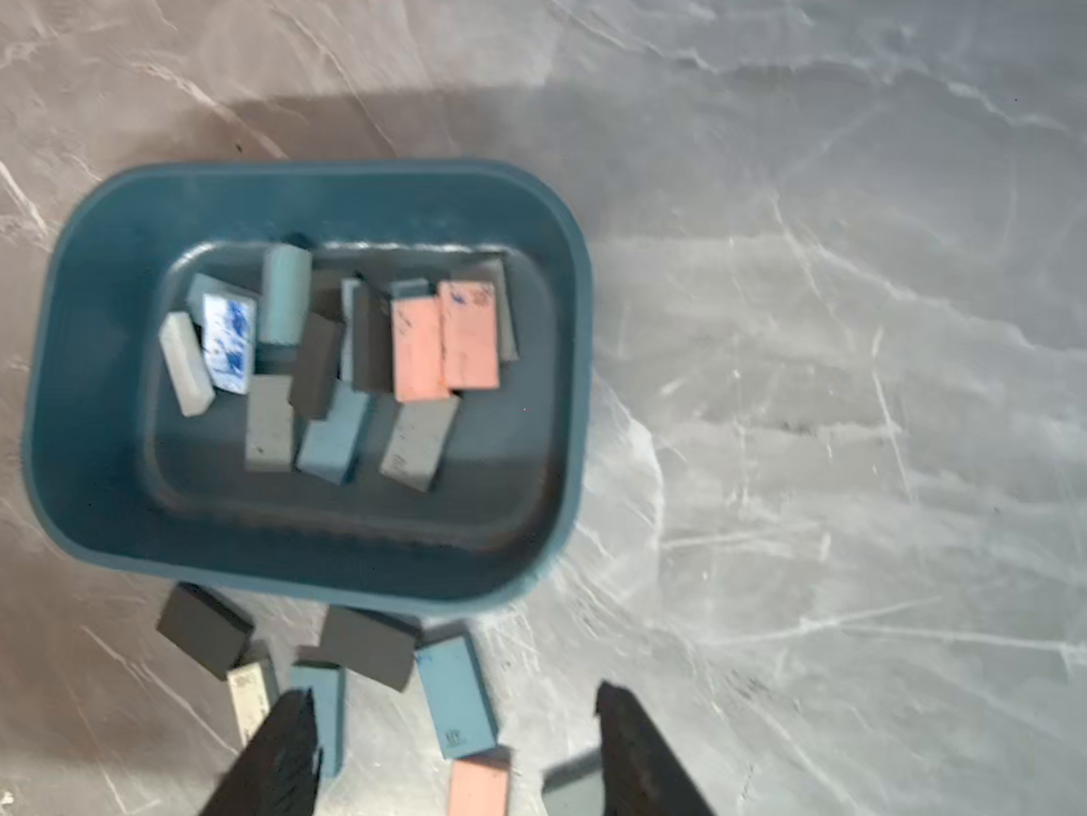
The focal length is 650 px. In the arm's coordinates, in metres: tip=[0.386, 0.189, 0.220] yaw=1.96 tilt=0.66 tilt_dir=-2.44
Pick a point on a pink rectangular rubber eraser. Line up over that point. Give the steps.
Pink rectangular rubber eraser: at (467, 300)
Where the gripper would land: (553, 577)
Error right in the picture: about -0.041 m
Error up in the picture: about 0.104 m
Picture right, in the arm's axes = (cos(yaw), sin(yaw)) = (cos(1.96), sin(1.96)) = (-0.379, 0.925)
Picture up, in the arm's axes = (-sin(yaw), cos(yaw)) = (-0.925, -0.379)
Move = error right * picture right + error up * picture up = -0.041 * (-0.379, 0.925) + 0.104 * (-0.925, -0.379) = (-0.081, -0.077) m
Goal = tip + move = (0.386, 0.189) + (-0.081, -0.077) = (0.305, 0.112) m
Distance to move = sqrt((-0.081)^2 + (-0.077)^2) = 0.112 m
Lined up before the move (within 0.02 m)? 0.112 >= 0.02, so no
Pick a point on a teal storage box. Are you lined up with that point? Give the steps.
Teal storage box: at (143, 490)
Where the gripper would land: (553, 577)
Error right in the picture: about -0.213 m
Error up in the picture: about 0.024 m
Picture right, in the arm's axes = (cos(yaw), sin(yaw)) = (cos(1.96), sin(1.96)) = (-0.379, 0.925)
Picture up, in the arm's axes = (-sin(yaw), cos(yaw)) = (-0.925, -0.379)
Move = error right * picture right + error up * picture up = -0.213 * (-0.379, 0.925) + 0.024 * (-0.925, -0.379) = (0.059, -0.206) m
Goal = tip + move = (0.386, 0.189) + (0.059, -0.206) = (0.445, -0.017) m
Distance to move = sqrt(0.059^2 + (-0.206)^2) = 0.214 m
Lined up (within 0.02 m)? 0.214 >= 0.02, so no
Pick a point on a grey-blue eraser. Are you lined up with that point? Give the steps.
Grey-blue eraser: at (448, 660)
Where the gripper would land: (553, 577)
Error right in the picture: about -0.054 m
Error up in the picture: about -0.044 m
Picture right, in the arm's axes = (cos(yaw), sin(yaw)) = (cos(1.96), sin(1.96)) = (-0.379, 0.925)
Picture up, in the arm's axes = (-sin(yaw), cos(yaw)) = (-0.925, -0.379)
Move = error right * picture right + error up * picture up = -0.054 * (-0.379, 0.925) + (-0.044) * (-0.925, -0.379) = (0.061, -0.033) m
Goal = tip + move = (0.386, 0.189) + (0.061, -0.033) = (0.447, 0.156) m
Distance to move = sqrt(0.061^2 + (-0.033)^2) = 0.069 m
Lined up (within 0.02 m)? 0.069 >= 0.02, so no
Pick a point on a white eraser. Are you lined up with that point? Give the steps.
White eraser: at (176, 332)
Where the gripper would land: (553, 577)
Error right in the picture: about -0.189 m
Error up in the picture: about 0.096 m
Picture right, in the arm's axes = (cos(yaw), sin(yaw)) = (cos(1.96), sin(1.96)) = (-0.379, 0.925)
Picture up, in the arm's axes = (-sin(yaw), cos(yaw)) = (-0.925, -0.379)
Move = error right * picture right + error up * picture up = -0.189 * (-0.379, 0.925) + 0.096 * (-0.925, -0.379) = (-0.017, -0.211) m
Goal = tip + move = (0.386, 0.189) + (-0.017, -0.211) = (0.369, -0.022) m
Distance to move = sqrt((-0.017)^2 + (-0.211)^2) = 0.212 m
Lined up (within 0.02 m)? 0.212 >= 0.02, so no
